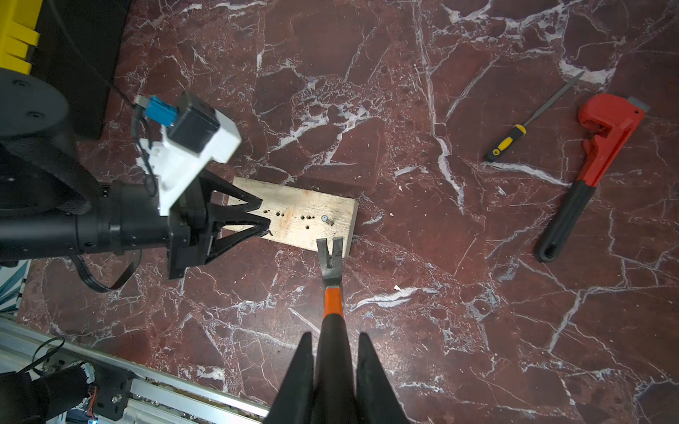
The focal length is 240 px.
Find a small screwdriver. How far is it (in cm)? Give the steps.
Location: (517, 131)
Edges: (485, 160), (584, 71)
Size in pixels = sqrt((584 - 485)**2 + (160 - 71)**2) = 133 px
Actual size ~ 18.1 cm
Depth = focal length * actual size / size in pixels = 240 * 18.1 / 133 = 32.7 cm
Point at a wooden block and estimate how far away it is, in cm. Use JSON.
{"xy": [288, 204], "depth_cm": 36.0}
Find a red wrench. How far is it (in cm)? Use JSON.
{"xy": [611, 115], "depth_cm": 30.2}
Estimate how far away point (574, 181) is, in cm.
31.9
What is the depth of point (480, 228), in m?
0.337
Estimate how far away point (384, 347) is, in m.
0.342
